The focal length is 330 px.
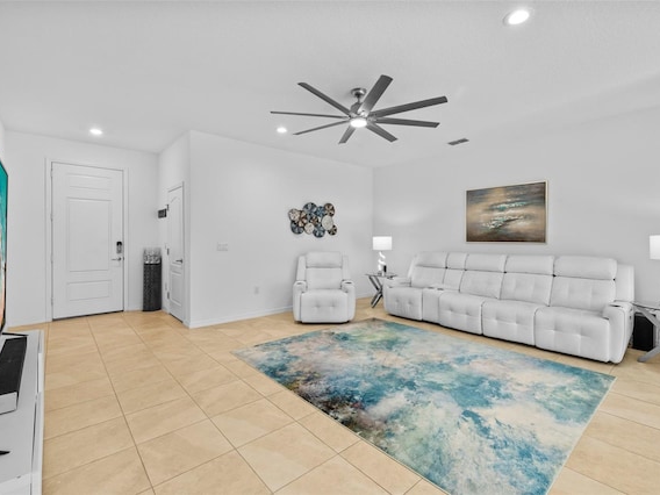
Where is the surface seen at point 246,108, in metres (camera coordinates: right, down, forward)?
(-0.89, -1.50, 3.58)

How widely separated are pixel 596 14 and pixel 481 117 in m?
1.77

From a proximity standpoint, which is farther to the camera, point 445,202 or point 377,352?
point 445,202

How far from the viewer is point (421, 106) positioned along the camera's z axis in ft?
8.46

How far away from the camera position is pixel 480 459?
1.77 m

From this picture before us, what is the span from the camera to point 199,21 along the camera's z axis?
85.5 inches

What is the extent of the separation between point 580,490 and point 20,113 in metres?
5.83

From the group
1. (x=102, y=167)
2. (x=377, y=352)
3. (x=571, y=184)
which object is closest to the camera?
(x=377, y=352)

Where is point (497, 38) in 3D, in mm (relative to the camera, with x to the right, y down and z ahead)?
(1191, -1476, 2294)

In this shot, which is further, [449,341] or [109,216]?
[109,216]

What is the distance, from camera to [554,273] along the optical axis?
392cm

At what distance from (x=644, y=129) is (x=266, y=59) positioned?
4.08m

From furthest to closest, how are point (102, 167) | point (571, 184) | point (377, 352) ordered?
point (102, 167) → point (571, 184) → point (377, 352)

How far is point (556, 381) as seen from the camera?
2705 mm

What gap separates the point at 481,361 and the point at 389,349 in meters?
0.90

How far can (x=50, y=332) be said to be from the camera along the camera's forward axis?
418cm

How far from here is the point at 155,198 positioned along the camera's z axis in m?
5.57

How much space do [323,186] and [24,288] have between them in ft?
14.7

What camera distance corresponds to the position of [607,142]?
12.4 feet

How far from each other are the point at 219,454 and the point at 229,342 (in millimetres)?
2017

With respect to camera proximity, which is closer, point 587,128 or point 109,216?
point 587,128

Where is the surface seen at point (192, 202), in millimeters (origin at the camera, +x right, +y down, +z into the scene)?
(-1809, -589, 4391)

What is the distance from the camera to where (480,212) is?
493cm
